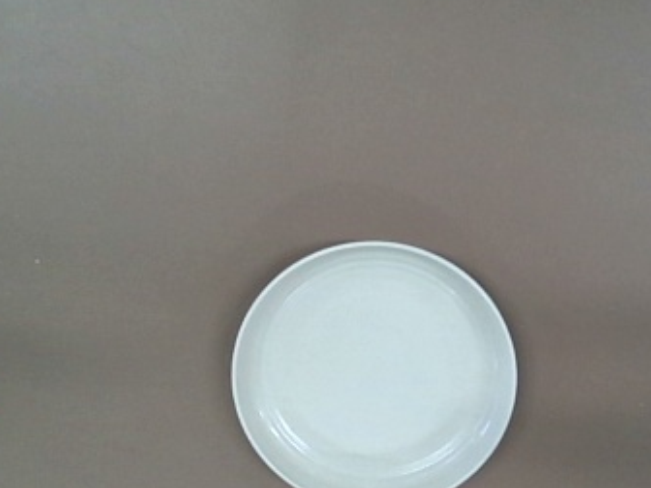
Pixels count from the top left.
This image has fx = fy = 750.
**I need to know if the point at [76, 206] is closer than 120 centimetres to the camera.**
yes

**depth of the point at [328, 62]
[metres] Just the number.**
0.510

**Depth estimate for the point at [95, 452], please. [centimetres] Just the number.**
57.2

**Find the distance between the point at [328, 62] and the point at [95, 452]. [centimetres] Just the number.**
33.2

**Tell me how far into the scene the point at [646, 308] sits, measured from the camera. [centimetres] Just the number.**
51.1

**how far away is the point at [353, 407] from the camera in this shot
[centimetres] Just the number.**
54.1

